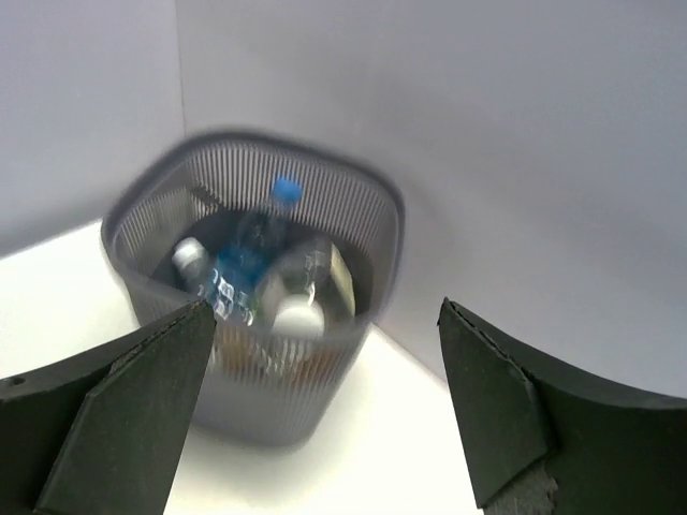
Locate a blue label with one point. <242, 274>
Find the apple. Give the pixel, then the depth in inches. This image doesn't seem to have an apple in it.
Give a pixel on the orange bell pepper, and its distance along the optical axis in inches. There isn't an orange bell pepper in this view.
